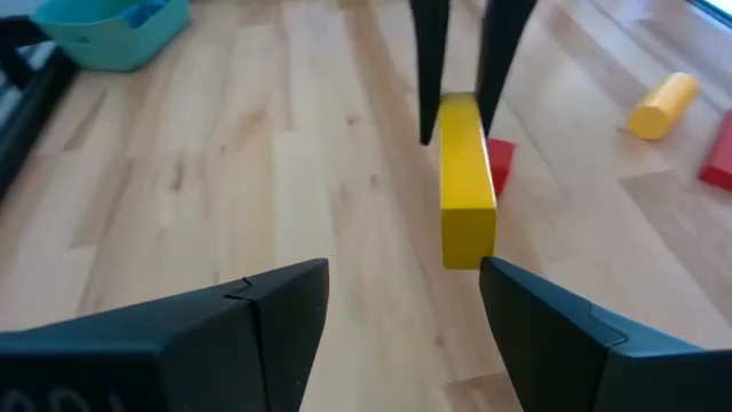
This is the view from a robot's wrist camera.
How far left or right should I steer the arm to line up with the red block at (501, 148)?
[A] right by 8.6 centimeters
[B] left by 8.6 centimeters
A
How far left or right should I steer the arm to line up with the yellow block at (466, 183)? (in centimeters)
right by 2.0 centimeters
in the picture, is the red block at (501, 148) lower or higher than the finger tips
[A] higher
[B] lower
A
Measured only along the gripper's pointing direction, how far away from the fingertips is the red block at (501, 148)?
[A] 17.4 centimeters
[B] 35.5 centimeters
A
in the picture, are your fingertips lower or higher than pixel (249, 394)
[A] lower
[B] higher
B
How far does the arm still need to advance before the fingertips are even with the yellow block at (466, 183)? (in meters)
0.015 meters
